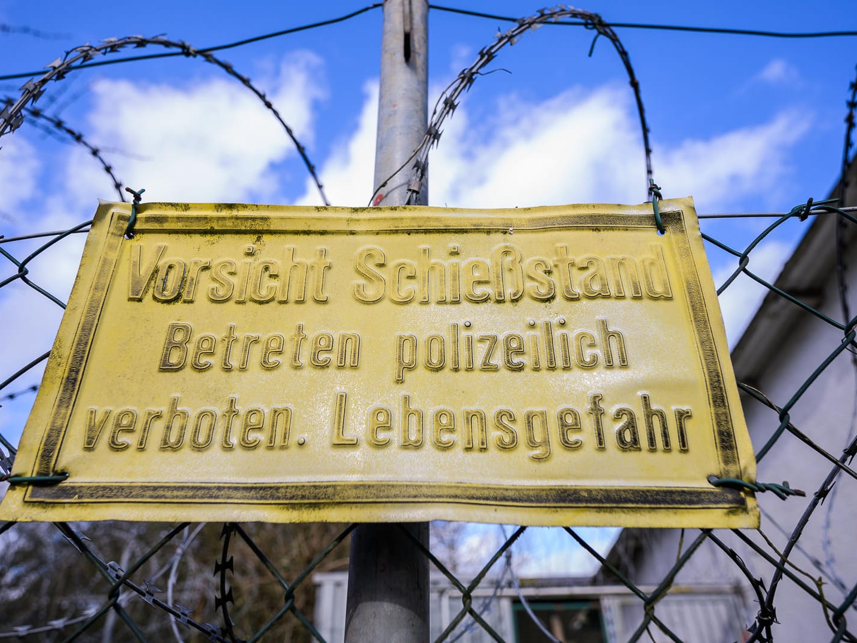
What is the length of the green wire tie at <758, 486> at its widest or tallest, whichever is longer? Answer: 53 mm
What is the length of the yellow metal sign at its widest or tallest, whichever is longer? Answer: 403 mm
